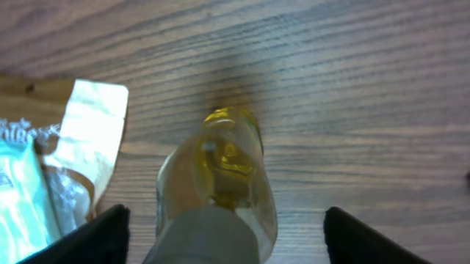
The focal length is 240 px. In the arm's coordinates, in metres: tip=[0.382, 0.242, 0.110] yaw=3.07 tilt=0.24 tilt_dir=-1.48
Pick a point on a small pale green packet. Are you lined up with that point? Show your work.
Small pale green packet: at (30, 232)
Spot straight below the gripper: (238, 145)
Error right in the picture ~ -0.161 m
Error up in the picture ~ -0.062 m
Picture right, in the arm's axes = (cos(yaw), sin(yaw)) = (cos(3.07), sin(3.07)) = (-0.997, 0.072)
Picture up, in the arm's axes = (-sin(yaw), cos(yaw)) = (-0.072, -0.997)
Move = error right * picture right + error up * picture up = -0.161 * (-0.997, 0.072) + (-0.062) * (-0.072, -0.997) = (0.165, 0.050) m
Target = tip + move = (0.382, 0.242) + (0.165, 0.050) = (0.547, 0.292) m
Length of the move = sqrt(0.165**2 + 0.050**2) = 0.172 m
Lined up (within 0.02 m)? 0.172 >= 0.02, so no
